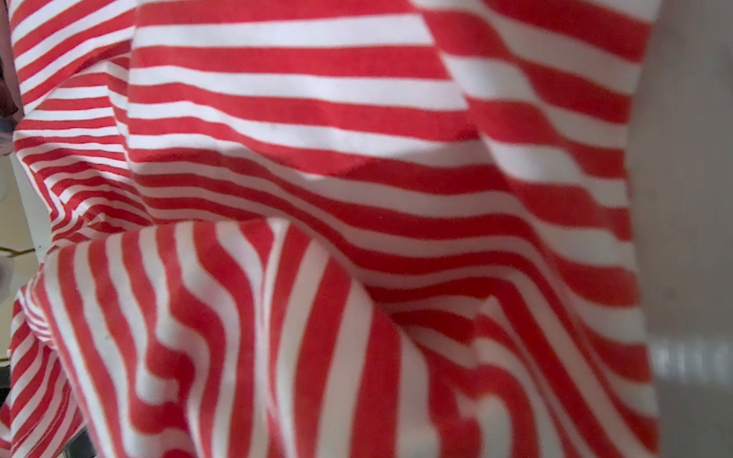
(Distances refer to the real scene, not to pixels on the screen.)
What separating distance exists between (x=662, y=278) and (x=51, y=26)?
0.216m

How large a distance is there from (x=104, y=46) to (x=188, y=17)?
8.6 centimetres

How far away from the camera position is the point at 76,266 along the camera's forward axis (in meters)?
0.108

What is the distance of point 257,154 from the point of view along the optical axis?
0.100m

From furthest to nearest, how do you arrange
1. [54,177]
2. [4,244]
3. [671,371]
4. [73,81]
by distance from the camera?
[4,244] > [54,177] > [73,81] > [671,371]

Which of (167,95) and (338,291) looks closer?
(338,291)

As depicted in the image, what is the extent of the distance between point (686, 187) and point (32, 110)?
0.851 feet

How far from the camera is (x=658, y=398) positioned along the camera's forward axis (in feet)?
0.235

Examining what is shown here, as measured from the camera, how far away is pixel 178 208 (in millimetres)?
127

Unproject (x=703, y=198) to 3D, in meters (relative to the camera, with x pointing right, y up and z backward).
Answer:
(0.048, 0.004, -0.058)

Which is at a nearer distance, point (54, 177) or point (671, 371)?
point (671, 371)

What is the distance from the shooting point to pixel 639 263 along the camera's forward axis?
0.221 feet

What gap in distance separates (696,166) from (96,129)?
19.5 centimetres

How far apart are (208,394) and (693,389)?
0.086m

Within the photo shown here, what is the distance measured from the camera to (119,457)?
0.312 ft

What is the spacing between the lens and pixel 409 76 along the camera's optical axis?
2.77 inches

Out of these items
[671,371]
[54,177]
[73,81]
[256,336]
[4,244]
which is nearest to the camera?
[671,371]

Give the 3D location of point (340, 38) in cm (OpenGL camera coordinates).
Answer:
(-0.4, 3.1, -7.4)

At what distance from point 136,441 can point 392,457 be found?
0.178ft

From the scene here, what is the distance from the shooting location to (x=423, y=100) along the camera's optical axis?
7.1 cm

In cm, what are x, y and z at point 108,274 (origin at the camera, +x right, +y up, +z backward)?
(-5.7, -0.9, -10.4)

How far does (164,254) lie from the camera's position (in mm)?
99
